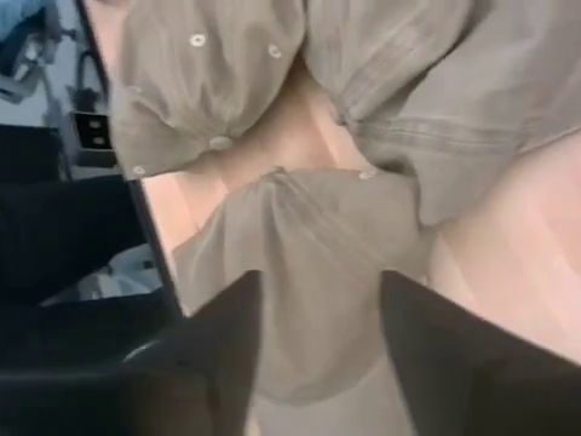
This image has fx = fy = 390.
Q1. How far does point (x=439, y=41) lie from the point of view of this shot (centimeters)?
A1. 17.5 centimeters

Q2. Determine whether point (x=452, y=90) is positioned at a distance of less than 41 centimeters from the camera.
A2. yes

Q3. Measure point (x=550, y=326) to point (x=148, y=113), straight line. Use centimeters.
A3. 27.3 centimeters

